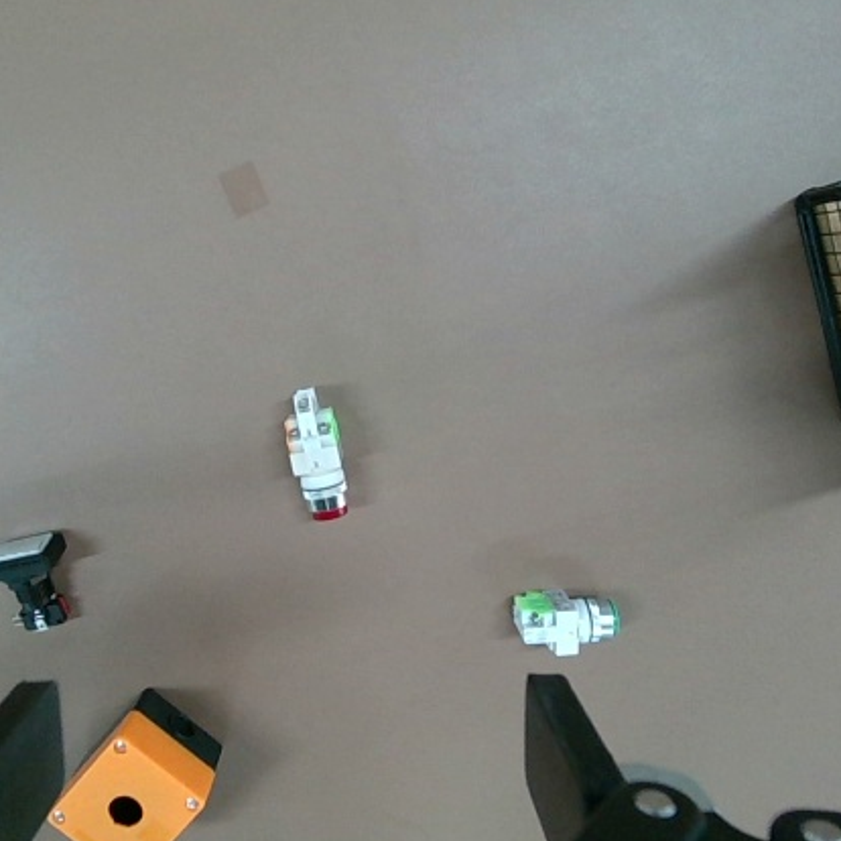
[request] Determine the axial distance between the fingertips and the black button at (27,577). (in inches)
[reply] Approx. 13.2in.
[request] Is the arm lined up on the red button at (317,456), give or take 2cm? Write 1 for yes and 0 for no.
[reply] 1
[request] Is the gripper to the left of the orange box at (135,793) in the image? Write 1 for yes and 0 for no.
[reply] 0
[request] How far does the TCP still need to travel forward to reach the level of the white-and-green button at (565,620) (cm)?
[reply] Approx. 32.7cm.
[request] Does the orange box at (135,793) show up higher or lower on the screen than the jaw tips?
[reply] Lower.
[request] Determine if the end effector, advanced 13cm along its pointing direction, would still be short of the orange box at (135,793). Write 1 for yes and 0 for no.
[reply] 1
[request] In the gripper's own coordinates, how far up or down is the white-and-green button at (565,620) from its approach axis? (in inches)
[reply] 4.2in down.
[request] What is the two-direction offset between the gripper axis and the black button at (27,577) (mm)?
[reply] 197mm left, 83mm down.
